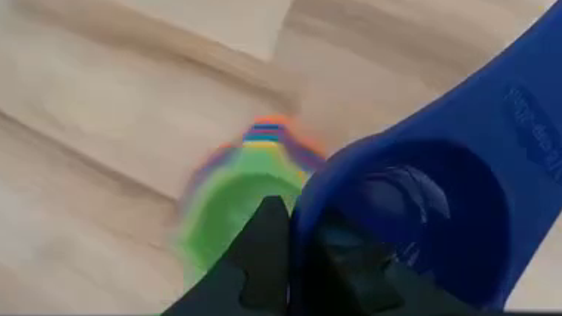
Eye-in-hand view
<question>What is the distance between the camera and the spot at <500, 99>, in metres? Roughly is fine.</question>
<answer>Estimated at 0.11 metres.</answer>
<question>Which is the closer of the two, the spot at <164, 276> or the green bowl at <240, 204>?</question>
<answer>Looks like the green bowl at <240, 204>.</answer>
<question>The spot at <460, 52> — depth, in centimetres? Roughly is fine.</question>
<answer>I'd estimate 24 centimetres.</answer>
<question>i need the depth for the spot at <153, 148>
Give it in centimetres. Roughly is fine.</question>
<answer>The spot at <153, 148> sits about 28 centimetres away.</answer>
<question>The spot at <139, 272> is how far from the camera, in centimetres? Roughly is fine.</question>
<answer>The spot at <139, 272> sits about 29 centimetres away.</answer>
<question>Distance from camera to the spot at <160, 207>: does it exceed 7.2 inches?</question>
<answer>Yes</answer>
